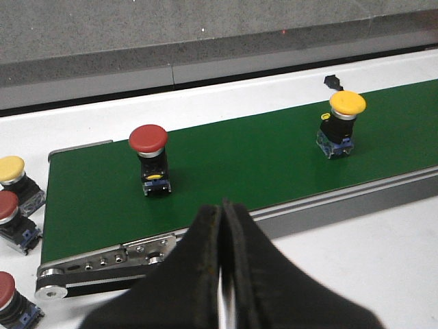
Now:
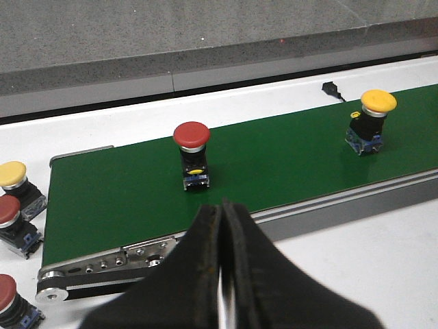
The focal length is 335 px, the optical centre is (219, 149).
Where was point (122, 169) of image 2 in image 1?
[121, 165]
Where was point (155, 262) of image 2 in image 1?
[155, 259]
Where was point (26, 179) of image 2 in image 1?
[24, 174]
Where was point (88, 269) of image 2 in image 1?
[87, 267]
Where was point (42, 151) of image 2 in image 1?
[41, 145]
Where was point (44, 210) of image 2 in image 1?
[43, 205]
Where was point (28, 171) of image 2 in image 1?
[26, 165]
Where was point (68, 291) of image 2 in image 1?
[68, 289]
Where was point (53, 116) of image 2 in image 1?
[53, 109]
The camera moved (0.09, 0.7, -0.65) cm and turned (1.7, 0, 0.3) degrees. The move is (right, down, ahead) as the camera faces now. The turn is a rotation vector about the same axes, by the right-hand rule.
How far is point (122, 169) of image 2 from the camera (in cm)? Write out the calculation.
Same point in image 1: (121, 165)
Lens distortion: small
Corrected for the turn = (121, 165) rotated by (-1.7, 0, -0.3) degrees = (121, 175)
Parallax in y = 175 − 169 = 6 px, too small to triangulate
Depth ≈ 41.2 cm
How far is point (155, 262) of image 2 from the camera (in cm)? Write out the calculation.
Same point in image 1: (155, 259)
Lens distortion: small
Corrected for the turn = (155, 259) rotated by (-1.7, 0, -0.3) degrees = (155, 270)
Parallax in y = 270 − 262 = 8 px, too small to triangulate
Depth ≈ 35.6 cm
